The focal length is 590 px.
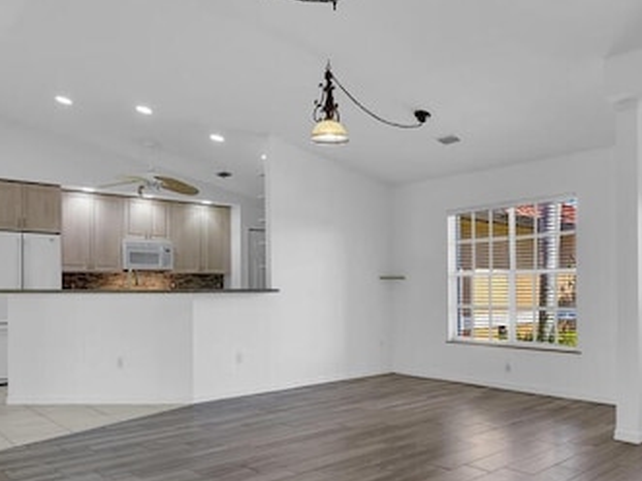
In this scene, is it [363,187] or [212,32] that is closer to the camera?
[212,32]

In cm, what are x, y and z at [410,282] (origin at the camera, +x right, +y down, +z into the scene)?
(123, 58, 780)

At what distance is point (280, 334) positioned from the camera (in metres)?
6.92

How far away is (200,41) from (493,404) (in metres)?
4.25

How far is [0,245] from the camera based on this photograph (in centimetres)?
786

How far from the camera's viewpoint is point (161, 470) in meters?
3.90

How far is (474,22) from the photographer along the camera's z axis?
161 inches

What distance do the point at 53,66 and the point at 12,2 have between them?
1.13 metres

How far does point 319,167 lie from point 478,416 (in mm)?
3685

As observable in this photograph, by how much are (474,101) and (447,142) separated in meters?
1.04

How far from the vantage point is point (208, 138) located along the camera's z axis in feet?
25.0

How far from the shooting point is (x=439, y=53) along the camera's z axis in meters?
4.58

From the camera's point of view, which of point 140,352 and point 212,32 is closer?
point 212,32

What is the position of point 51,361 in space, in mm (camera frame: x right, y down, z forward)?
(-2690, 1268, 6420)

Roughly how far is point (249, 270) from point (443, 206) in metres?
3.61

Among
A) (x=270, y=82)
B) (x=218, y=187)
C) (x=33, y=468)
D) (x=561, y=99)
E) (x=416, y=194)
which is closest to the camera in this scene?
(x=33, y=468)

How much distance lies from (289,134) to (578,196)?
3.28 metres

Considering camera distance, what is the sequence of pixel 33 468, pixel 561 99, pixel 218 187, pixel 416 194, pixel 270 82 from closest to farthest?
pixel 33 468, pixel 561 99, pixel 270 82, pixel 416 194, pixel 218 187

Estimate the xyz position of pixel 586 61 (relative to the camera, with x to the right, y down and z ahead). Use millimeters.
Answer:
(1988, -1332, 4227)

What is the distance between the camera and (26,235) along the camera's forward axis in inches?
318

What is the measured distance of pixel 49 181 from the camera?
27.1ft

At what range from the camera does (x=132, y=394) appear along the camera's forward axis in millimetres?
6247

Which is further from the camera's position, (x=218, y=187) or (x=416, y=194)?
(x=218, y=187)
